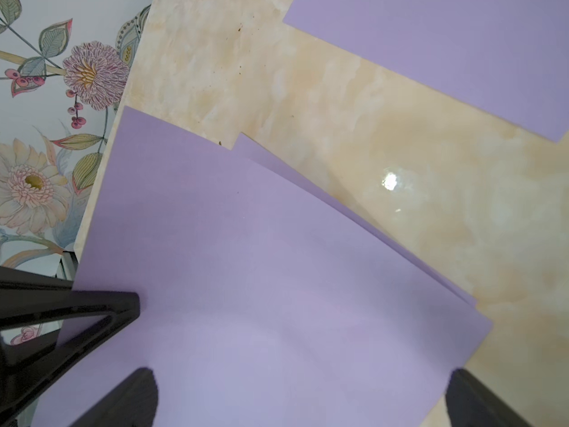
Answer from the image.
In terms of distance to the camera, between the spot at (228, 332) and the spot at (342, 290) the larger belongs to the spot at (228, 332).
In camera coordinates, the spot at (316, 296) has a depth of 7 in.
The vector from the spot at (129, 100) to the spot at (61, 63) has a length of 4 in.
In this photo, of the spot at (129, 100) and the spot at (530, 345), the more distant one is the spot at (129, 100).
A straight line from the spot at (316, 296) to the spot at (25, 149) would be 20 in long.
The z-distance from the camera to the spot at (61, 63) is 18 in.
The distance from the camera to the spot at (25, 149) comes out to 18 in.
